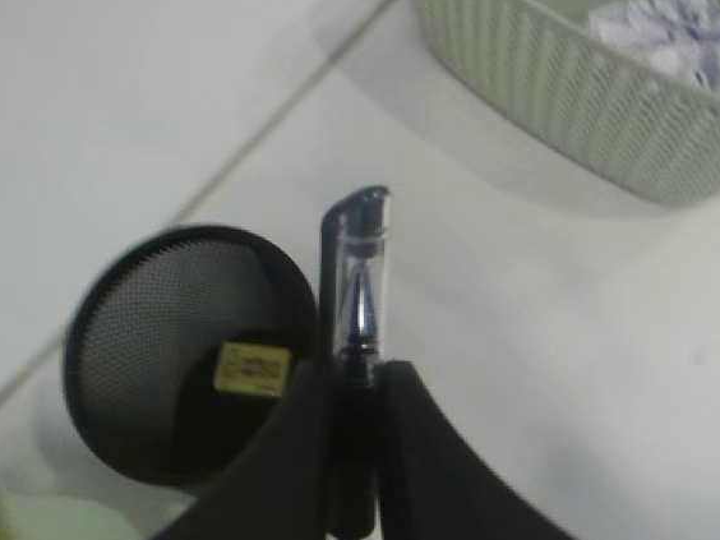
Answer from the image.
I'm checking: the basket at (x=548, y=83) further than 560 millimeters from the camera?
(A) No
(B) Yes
(A)
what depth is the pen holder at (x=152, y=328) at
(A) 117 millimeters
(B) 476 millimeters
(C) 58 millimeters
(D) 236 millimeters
(D)
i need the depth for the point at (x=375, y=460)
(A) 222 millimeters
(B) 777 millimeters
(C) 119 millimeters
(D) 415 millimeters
(C)
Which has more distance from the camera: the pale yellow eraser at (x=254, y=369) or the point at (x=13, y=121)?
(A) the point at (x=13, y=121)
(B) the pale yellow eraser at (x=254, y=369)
(A)
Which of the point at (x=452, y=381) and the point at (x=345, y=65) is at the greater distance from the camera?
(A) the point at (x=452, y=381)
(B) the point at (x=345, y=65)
(B)
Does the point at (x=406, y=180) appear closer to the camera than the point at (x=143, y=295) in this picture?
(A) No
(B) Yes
(A)
